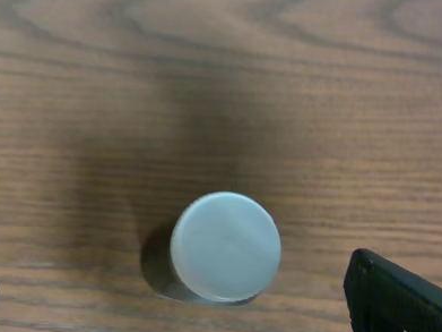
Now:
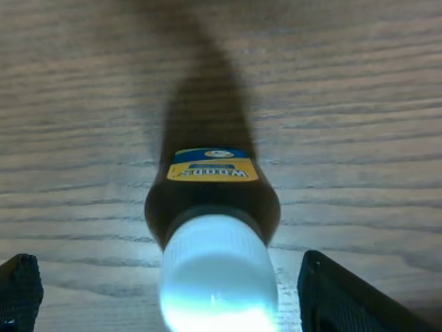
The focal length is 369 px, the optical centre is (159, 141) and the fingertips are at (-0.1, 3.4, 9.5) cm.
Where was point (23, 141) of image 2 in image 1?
[19, 213]
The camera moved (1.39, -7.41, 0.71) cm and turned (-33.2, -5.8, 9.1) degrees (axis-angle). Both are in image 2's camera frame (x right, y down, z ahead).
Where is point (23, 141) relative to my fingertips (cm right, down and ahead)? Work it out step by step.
Match in image 1: (19, 213)
Lens distortion: small
Corrected for the turn = (19, 213) rotated by (33.2, 5.8, -9.1) degrees = (52, 12)
Parallax in y = 12 - 141 = -129 px
Pixels from centre = 12 - 141 = -129 px
Depth = (focal length * move down - pixels from centre * move ahead) / parallax = (369 * (-7.41) - (-129) * 0.71) / (-129) = (-2734.29 - (-91.59)) / (-129) = -2642.7 / (-129) = 20.5 cm
Right of the camera = (x - centre x) * depth / focal length = (23 - 159) * 20.5 / 369 = -7.6 cm
Down from the camera = (y - centre y) * depth / focal length = (141 - 141) * 20.5 / 369 = 0.0 cm
From the fingertips = (right, down, depth) - fingertips = (-7.6, 0.0, 20.5) - (-0.1, 3.4, 9.5) = (-7.5, -3.4, 11.0) cm
Between the fingers? no
